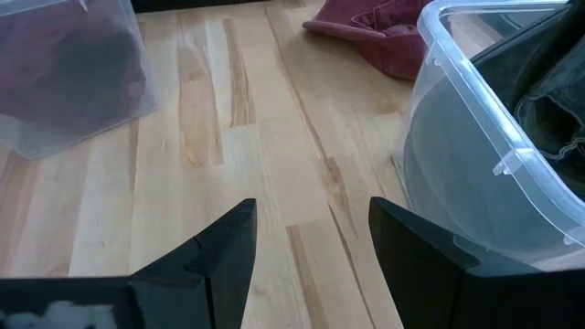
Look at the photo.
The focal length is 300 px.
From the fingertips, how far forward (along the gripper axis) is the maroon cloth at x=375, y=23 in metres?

0.380 m.

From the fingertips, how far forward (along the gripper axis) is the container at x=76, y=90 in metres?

0.185 m.

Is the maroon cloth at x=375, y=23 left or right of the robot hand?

Right.

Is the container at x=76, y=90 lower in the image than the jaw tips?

No.

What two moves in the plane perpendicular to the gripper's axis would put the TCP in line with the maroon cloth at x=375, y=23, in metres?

0.111 m to the right, 0.096 m up.

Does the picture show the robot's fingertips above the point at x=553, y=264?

Yes.

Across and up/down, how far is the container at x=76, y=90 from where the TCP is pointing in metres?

0.210 m to the left, 0.024 m up.

